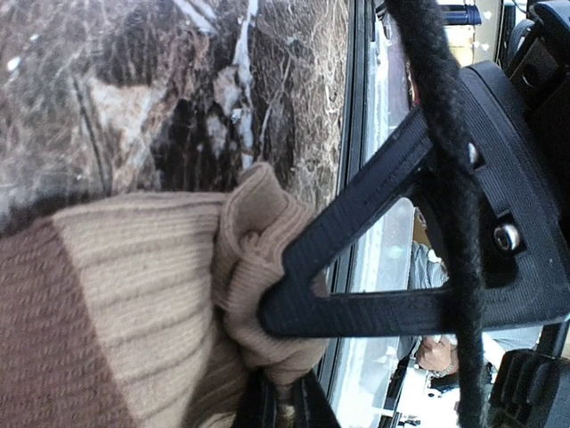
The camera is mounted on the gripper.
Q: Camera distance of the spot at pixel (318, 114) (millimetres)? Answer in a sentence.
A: Looking through the camera, the spot at pixel (318, 114) is about 138 millimetres away.
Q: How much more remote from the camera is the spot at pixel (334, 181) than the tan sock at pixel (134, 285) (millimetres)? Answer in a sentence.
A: The additional distance from the camera to the spot at pixel (334, 181), beyond the tan sock at pixel (134, 285), is 116 millimetres.
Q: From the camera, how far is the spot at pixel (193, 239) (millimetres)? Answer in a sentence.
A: The camera sees the spot at pixel (193, 239) at a depth of 61 millimetres.
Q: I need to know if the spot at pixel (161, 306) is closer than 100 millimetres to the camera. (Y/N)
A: Y
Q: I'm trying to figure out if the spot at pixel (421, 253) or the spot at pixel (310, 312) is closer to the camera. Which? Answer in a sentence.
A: Depth-wise, of the spot at pixel (421, 253) and the spot at pixel (310, 312), the nearer is the spot at pixel (310, 312).
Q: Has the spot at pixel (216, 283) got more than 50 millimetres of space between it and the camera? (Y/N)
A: Y
